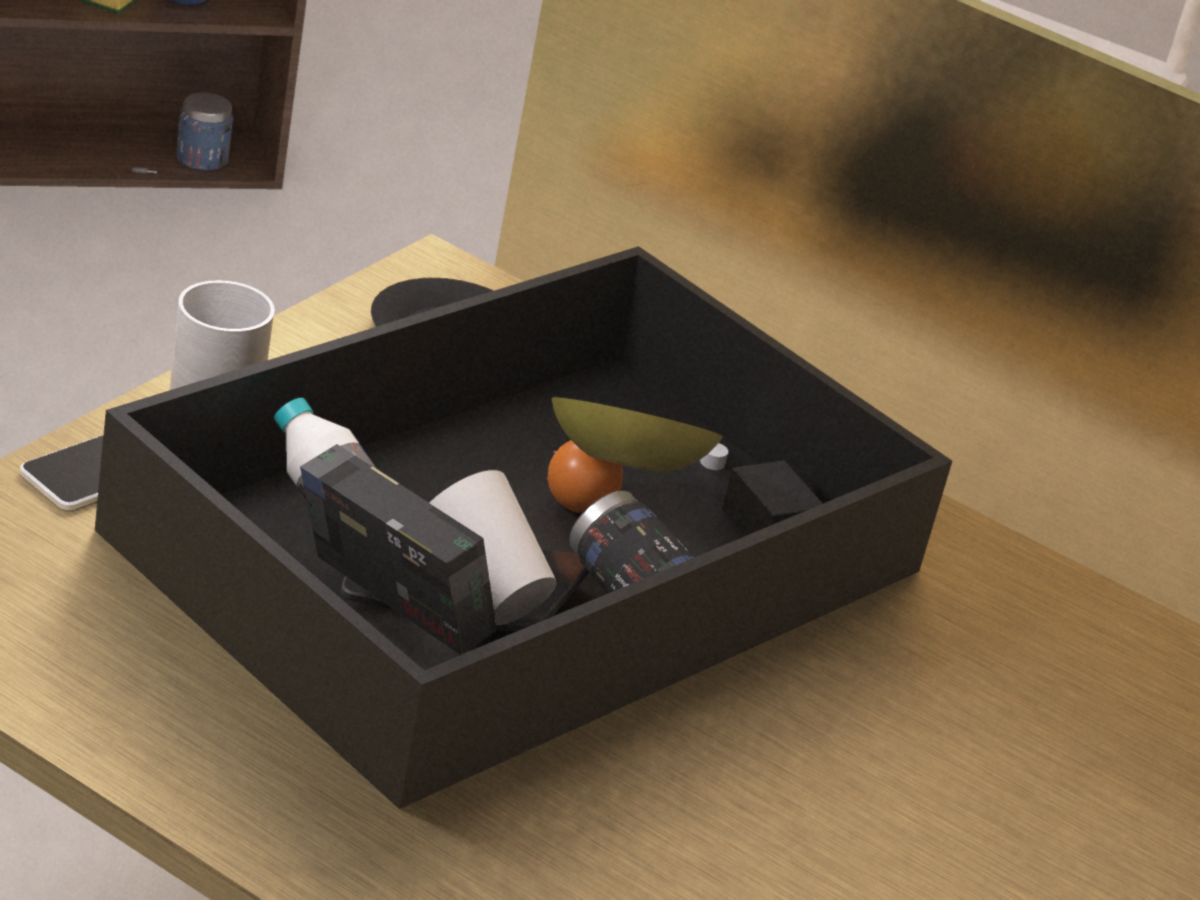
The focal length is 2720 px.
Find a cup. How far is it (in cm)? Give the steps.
Location: (502, 541)
Endpoints: (462, 479), (533, 609)
Span in the image = √((533 - 462)² + (609 - 479)²) = 148 px
Real span ≈ 11.8 cm
Distance from the camera = focal length × real span / span in the image = 2720 × 11.8 / 148 = 216.9 cm
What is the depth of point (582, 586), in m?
2.298
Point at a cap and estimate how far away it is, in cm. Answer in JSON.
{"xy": [715, 458], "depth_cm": 247.6}
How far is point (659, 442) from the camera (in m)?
2.255
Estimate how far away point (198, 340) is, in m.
2.346
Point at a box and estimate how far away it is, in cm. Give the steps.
Location: (400, 548)
Endpoints: (302, 479), (493, 611)
Span in the image = √((493 - 302)² + (611 - 479)²) = 232 px
Real span ≈ 19.0 cm
Distance from the camera = focal length × real span / span in the image = 2720 × 19.0 / 232 = 222.8 cm
